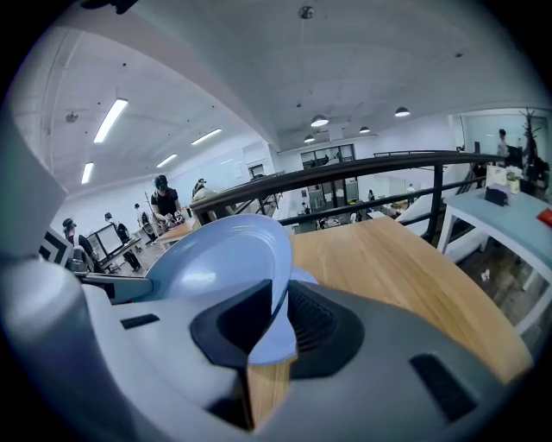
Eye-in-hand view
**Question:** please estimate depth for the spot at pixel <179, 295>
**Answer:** 0.152 metres

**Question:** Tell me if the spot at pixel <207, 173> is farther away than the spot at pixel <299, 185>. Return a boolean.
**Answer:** true

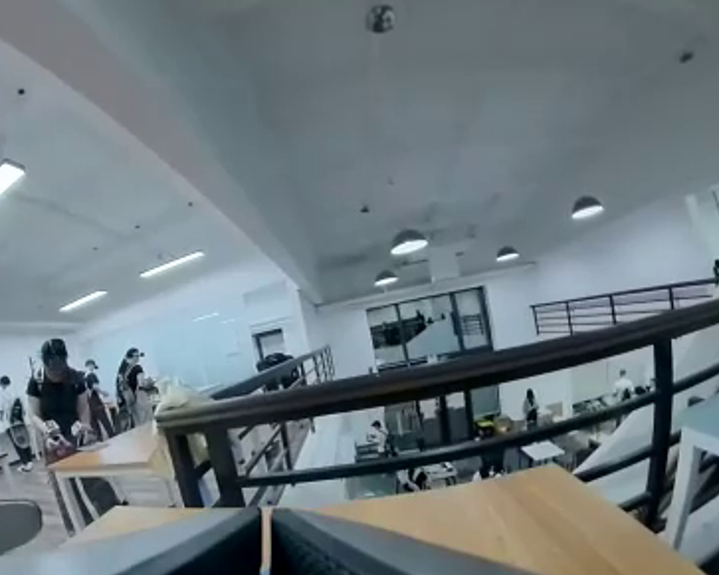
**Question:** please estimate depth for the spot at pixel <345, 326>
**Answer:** 7.102 metres

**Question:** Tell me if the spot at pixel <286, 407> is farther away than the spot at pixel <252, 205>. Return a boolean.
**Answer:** false

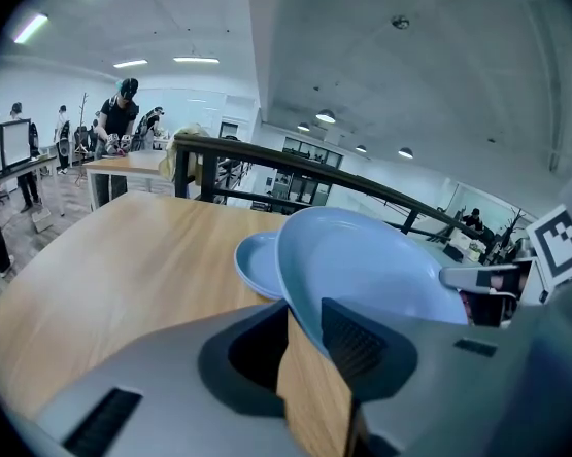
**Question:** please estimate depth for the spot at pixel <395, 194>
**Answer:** 0.837 metres

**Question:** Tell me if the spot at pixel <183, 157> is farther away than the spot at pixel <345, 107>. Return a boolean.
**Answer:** false

